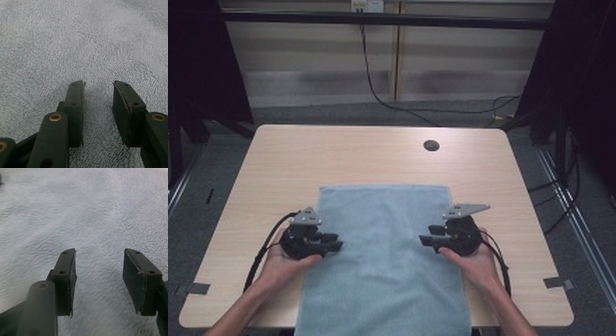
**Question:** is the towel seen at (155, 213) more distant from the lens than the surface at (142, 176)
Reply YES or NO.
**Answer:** NO

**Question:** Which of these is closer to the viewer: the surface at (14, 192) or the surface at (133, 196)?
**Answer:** the surface at (133, 196)

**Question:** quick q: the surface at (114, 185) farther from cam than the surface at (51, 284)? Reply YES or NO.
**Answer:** YES

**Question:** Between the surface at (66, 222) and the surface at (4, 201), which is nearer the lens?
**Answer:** the surface at (66, 222)

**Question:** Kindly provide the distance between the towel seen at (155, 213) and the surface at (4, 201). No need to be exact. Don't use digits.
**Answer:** two hundred thirteen millimetres

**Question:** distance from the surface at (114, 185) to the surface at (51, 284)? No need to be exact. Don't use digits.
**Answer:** one hundred eighty-eight millimetres

